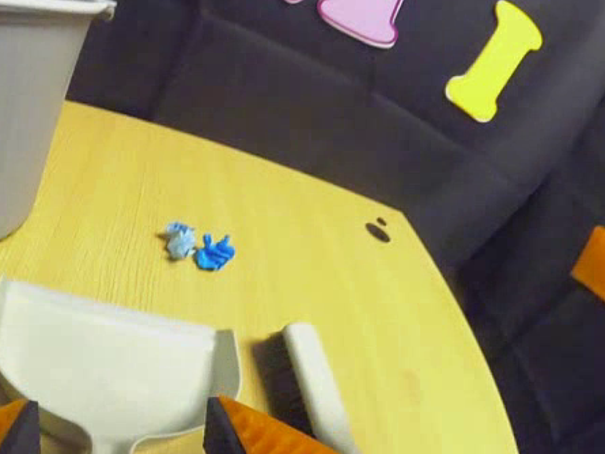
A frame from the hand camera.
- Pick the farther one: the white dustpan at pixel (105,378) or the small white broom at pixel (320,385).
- The small white broom
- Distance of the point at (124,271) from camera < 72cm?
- Yep
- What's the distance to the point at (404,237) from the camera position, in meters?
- Approximately 0.864m
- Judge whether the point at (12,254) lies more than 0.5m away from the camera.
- Nope
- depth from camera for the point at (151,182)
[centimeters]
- Approximately 56.1cm
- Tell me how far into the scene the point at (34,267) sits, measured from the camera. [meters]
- Approximately 0.335m
